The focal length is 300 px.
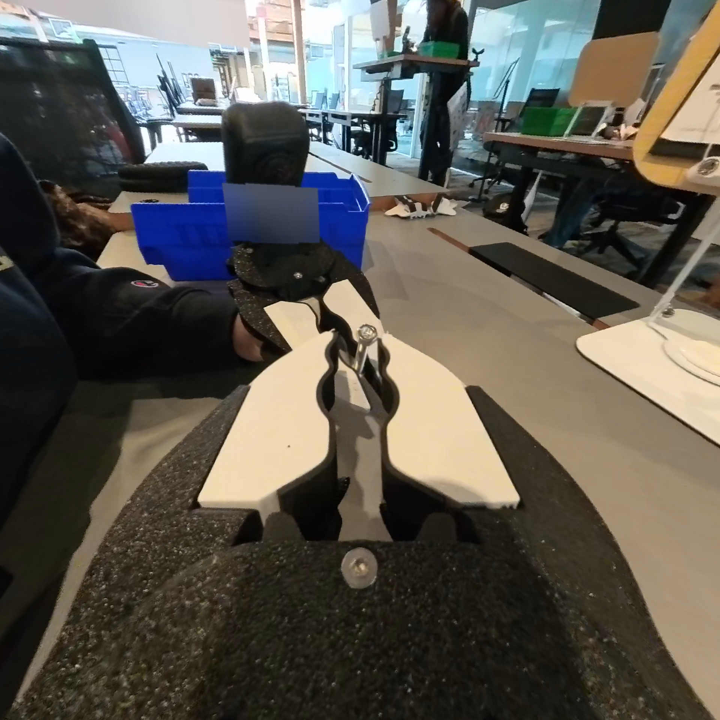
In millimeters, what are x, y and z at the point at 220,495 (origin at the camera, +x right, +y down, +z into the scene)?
(-29, 28, 63)

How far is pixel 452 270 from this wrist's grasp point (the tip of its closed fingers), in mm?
389

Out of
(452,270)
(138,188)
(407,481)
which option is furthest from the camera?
(138,188)

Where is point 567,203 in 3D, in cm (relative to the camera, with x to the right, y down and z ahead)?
(126.0, -94.7, 183.1)

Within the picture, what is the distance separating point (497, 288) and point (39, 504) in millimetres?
508

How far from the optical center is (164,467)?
69 millimetres

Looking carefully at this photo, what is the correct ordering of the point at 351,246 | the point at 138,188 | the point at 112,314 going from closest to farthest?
the point at 112,314, the point at 351,246, the point at 138,188

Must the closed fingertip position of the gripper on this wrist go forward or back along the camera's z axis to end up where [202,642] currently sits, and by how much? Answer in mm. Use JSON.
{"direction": "back", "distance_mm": 102}

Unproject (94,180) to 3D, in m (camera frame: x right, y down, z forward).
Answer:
(-0.972, -0.656, 1.107)

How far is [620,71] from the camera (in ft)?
4.255

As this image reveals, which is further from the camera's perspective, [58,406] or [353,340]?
[58,406]

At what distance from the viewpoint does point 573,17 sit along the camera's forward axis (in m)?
3.291

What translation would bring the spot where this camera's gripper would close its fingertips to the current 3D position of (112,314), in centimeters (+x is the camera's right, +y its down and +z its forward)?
(-21.0, -2.9, 11.3)

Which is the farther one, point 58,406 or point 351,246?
point 351,246

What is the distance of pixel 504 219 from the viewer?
2327 millimetres

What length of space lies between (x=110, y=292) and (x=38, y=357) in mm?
82

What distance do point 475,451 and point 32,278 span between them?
1.202 feet

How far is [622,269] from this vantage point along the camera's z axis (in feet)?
6.947

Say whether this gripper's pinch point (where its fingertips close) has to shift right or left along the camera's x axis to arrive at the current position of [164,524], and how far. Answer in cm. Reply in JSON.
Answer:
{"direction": "left", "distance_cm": 3.8}

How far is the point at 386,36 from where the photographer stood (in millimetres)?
2703

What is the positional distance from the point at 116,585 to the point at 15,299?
0.827 feet

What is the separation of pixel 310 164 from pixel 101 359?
3.421ft

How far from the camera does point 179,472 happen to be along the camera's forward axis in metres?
0.068

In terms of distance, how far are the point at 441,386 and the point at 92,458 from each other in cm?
25.5

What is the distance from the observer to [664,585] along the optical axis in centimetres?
16.7

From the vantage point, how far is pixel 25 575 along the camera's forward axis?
0.531 feet

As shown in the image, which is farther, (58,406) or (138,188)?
(138,188)
